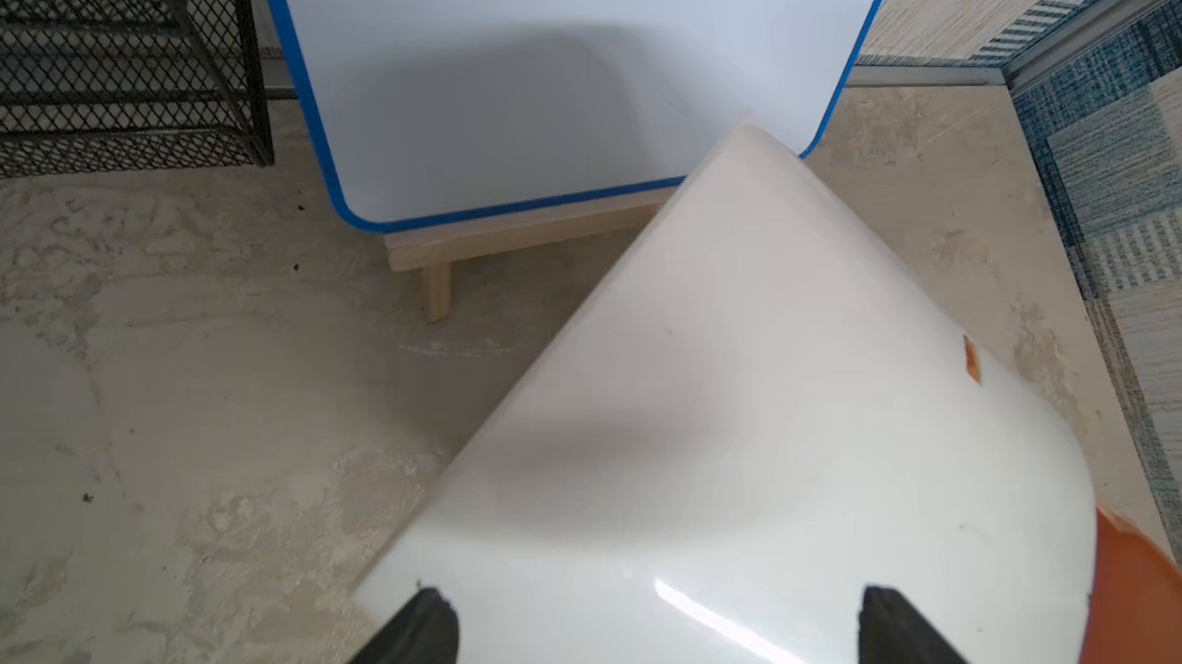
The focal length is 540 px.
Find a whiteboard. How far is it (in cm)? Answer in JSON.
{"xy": [541, 12], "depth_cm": 22.3}
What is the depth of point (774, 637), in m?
0.127
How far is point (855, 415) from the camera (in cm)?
14.4
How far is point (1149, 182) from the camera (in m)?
0.588
